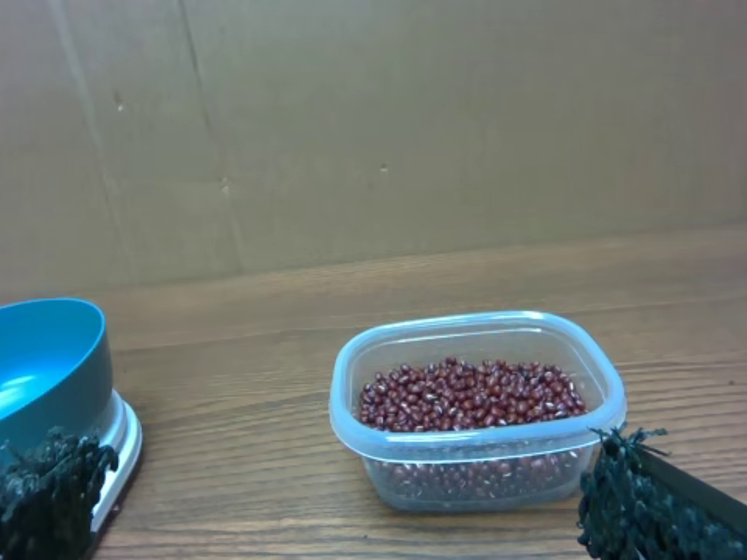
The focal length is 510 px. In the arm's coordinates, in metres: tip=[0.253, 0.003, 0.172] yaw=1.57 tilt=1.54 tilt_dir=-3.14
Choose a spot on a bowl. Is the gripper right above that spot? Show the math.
Bowl: pixel (487, 469)
Spot straight below the gripper: below the image
Gap right in the image: about 0.052 m
Gap up in the image: about 0.116 m
Image right, in the arm's axes = (cos(yaw), sin(yaw)) = (cos(1.57), sin(1.57)) = (0.001, 1.000)
Image up, in the arm's axes = (-sin(yaw), cos(yaw)) = (-1.000, 0.001)
Move = gap right * image right + gap up * image up = 0.052 * (0.001, 1.000) + 0.116 * (-1.000, 0.001) = (-0.116, 0.052) m
New position = tip + move = (0.253, 0.003) + (-0.116, 0.052) = (0.137, 0.055) m
Length of the move = sqrt((-0.116)^2 + 0.052^2) = 0.127 m
Lined up (within 0.02 m)? 0.127 >= 0.02, so no
